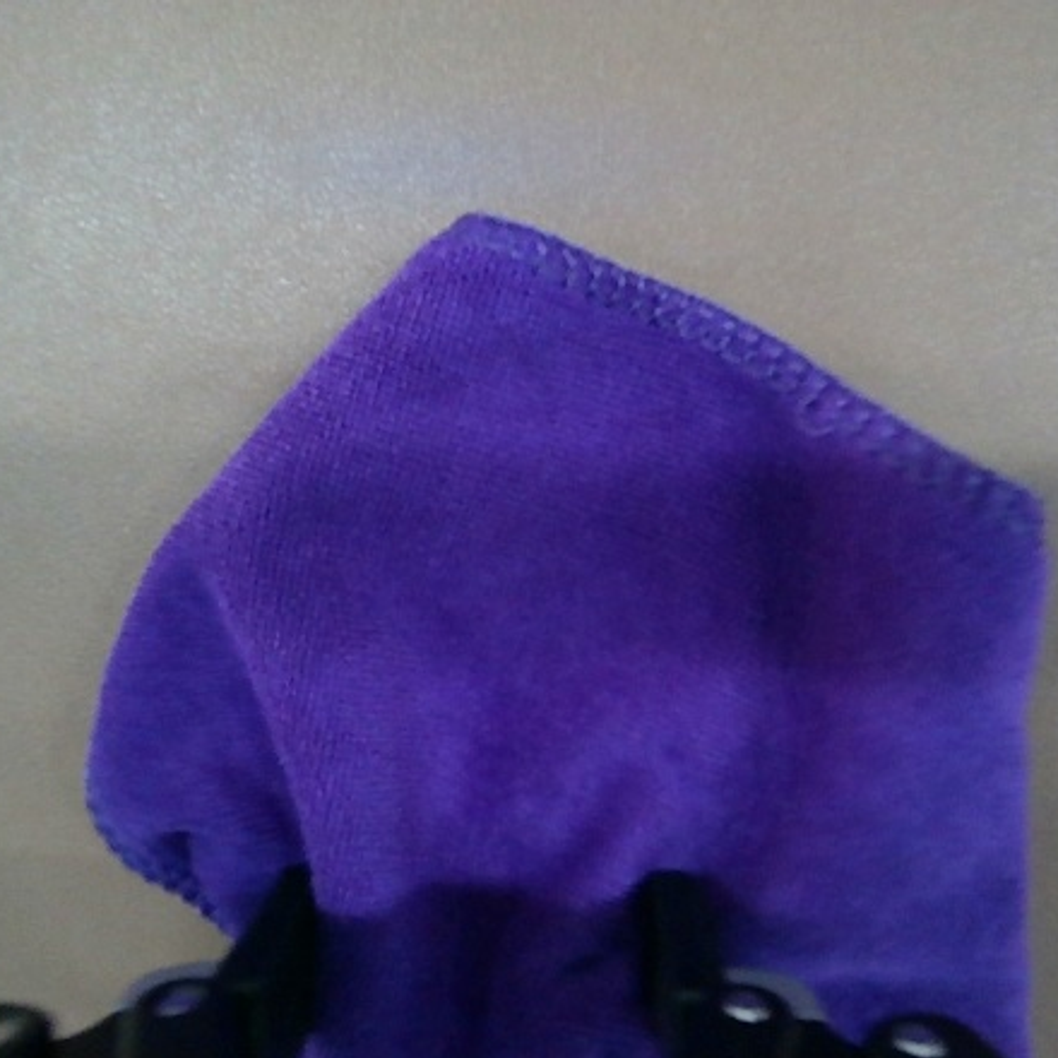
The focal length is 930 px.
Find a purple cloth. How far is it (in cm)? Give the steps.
Location: (571, 599)
Opposite edges: (107, 674), (1023, 707)
Size in the image = sqrt((1023 - 107)**2 + (707 - 674)**2) = 917 px
True size ~ 13.0 cm
Depth = focal length * true size / size in the image = 930 * 13.0 / 917 = 13.2 cm
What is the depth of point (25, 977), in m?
0.16
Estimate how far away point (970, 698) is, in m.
0.13
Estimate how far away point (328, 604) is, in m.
0.13
